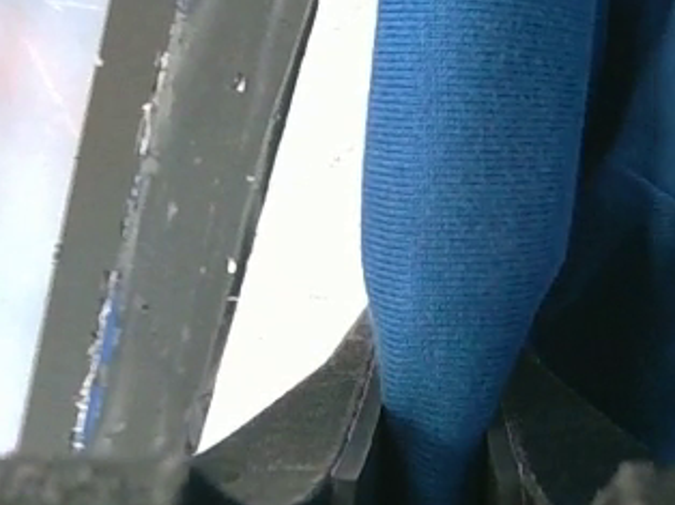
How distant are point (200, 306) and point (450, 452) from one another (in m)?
0.175

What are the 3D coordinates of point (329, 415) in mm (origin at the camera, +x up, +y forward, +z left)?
(-18, 94, 1)

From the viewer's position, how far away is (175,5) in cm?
27.3

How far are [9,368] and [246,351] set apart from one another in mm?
205

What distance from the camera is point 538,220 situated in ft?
0.292

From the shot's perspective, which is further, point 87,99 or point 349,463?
point 87,99

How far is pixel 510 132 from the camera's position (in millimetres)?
86

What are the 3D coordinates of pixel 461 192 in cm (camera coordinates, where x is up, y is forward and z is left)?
(0.6, 8.7, -1.3)

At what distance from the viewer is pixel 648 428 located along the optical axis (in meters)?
0.117

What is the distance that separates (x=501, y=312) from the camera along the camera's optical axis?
90 mm

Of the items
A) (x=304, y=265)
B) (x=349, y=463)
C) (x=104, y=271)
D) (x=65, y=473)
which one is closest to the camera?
(x=65, y=473)

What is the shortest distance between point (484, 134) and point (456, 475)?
38 mm

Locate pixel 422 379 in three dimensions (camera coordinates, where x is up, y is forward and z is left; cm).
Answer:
(-1.4, 9.2, -0.9)

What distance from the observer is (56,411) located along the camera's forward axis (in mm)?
349

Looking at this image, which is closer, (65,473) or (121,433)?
(65,473)

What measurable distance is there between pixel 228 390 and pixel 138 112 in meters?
0.106

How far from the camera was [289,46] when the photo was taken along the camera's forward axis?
22.4cm

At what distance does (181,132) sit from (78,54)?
0.315 ft

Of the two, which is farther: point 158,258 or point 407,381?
point 158,258

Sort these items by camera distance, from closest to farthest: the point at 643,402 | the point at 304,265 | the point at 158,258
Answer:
1. the point at 643,402
2. the point at 304,265
3. the point at 158,258

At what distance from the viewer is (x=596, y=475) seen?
0.074m

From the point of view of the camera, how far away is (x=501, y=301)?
0.090 meters
